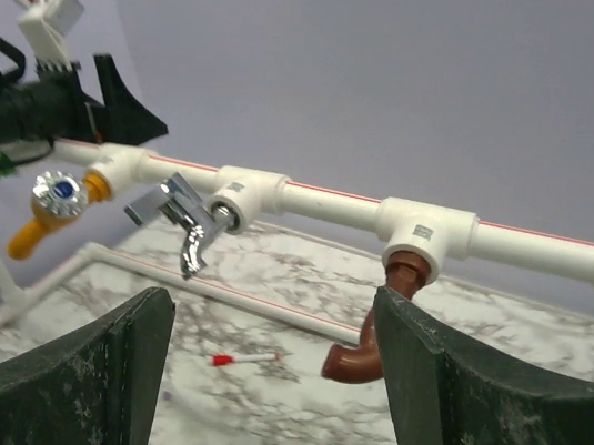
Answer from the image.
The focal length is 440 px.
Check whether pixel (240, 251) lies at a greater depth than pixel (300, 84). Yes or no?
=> Yes
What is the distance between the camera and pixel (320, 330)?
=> Approximately 0.729m
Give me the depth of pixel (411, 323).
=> Approximately 0.105m
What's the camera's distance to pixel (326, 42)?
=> Approximately 0.718m
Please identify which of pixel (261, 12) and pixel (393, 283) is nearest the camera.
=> Pixel (393, 283)
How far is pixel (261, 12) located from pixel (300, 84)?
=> Approximately 0.135m
